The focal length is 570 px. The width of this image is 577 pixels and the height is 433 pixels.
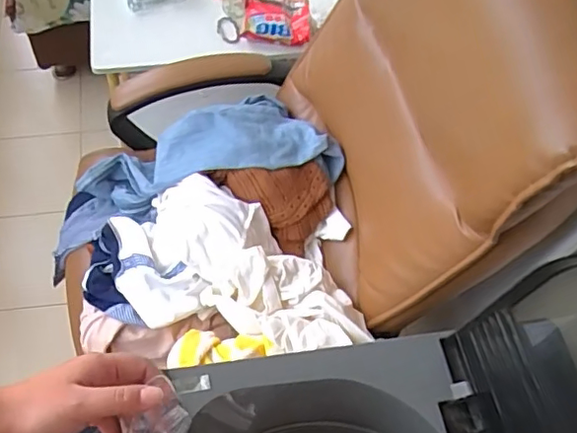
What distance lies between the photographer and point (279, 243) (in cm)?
91.6

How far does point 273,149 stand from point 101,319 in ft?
1.295

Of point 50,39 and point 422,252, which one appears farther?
point 50,39

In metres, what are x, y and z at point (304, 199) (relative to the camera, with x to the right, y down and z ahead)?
(0.021, -0.027, 0.927)

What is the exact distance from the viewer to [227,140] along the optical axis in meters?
0.934

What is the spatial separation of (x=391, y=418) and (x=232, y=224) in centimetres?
36.6

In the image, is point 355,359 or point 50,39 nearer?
point 355,359

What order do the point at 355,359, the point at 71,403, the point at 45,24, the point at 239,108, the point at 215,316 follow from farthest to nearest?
the point at 45,24, the point at 239,108, the point at 215,316, the point at 355,359, the point at 71,403

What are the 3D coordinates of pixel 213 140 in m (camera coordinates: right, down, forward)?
(-0.127, -0.126, 0.938)

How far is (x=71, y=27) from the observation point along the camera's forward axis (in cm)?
170.2

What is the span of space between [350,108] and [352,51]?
0.102 meters

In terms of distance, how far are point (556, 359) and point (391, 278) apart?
0.239m

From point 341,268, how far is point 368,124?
29.1 cm

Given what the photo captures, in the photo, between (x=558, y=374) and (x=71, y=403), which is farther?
(x=558, y=374)

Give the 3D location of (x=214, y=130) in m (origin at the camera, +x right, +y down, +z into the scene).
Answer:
(-0.127, -0.145, 0.955)

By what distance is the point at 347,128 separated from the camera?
1.084 metres

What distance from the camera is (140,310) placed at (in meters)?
0.854

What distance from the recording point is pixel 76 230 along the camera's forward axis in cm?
106.1

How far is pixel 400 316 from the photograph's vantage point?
817mm

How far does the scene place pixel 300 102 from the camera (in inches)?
43.13

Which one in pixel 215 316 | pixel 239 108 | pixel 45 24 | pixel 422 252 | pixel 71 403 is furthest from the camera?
pixel 45 24

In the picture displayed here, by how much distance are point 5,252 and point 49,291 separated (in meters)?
0.215

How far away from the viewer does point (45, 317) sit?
1.396 metres
